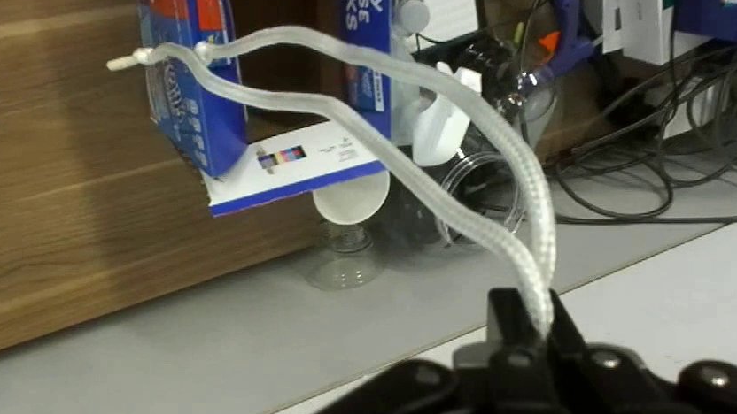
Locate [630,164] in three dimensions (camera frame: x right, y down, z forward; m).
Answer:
(0.415, -0.067, 1.012)

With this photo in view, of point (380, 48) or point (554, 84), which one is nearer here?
point (380, 48)

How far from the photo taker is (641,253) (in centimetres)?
81.1

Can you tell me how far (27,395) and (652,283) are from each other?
70.6 cm

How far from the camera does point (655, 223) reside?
0.868 meters

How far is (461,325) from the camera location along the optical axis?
722 mm

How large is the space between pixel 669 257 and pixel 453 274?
0.270 metres

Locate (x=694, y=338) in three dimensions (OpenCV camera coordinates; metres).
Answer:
(0.342, 0.138, 0.655)

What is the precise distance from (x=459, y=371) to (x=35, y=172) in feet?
2.190

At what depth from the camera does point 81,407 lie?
67.7 centimetres

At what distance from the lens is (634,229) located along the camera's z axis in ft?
2.824

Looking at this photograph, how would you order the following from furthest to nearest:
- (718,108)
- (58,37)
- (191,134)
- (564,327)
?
(718,108) → (58,37) → (191,134) → (564,327)

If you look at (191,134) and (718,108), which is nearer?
(191,134)

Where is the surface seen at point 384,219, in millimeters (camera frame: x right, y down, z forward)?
(21, 17, 820)

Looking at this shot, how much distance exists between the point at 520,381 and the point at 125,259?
0.716 m

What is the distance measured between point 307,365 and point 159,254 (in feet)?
0.752

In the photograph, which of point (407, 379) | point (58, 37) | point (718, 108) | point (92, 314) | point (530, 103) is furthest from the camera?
point (718, 108)

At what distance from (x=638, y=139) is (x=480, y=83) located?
34.5cm

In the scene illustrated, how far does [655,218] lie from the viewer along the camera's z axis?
88.1 cm

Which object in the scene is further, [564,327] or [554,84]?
[554,84]

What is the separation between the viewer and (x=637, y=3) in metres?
0.803

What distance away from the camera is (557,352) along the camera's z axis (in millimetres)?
135

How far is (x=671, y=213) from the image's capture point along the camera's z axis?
0.886m
